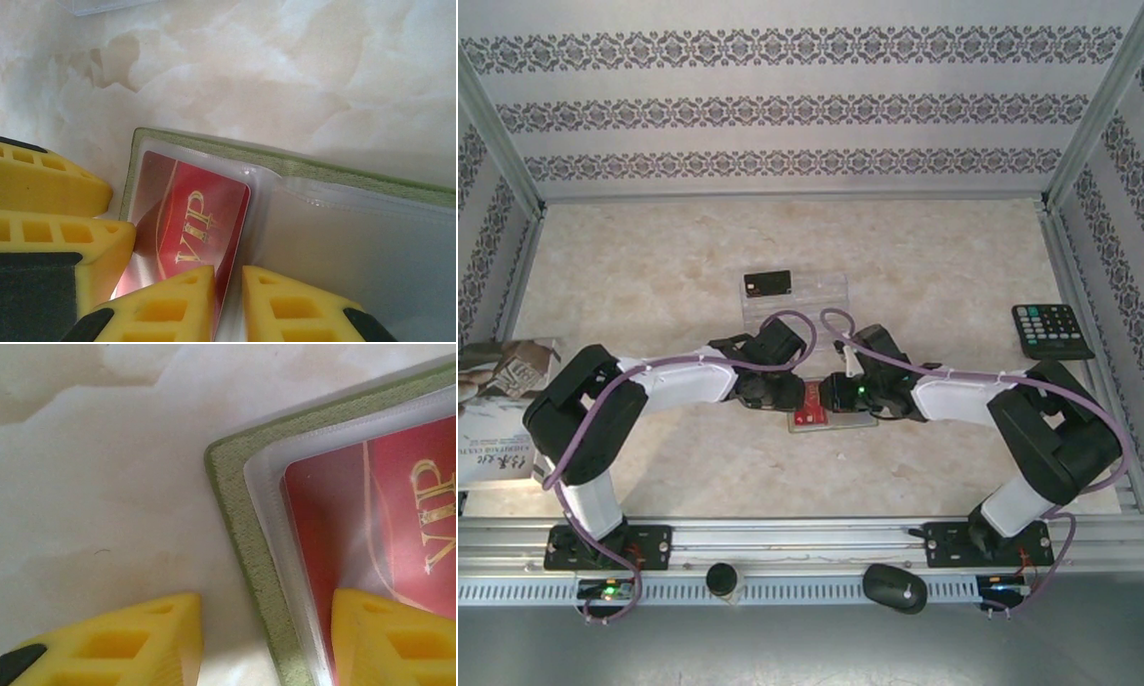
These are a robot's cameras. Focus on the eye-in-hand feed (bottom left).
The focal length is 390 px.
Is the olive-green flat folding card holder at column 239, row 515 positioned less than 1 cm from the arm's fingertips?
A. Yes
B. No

B.

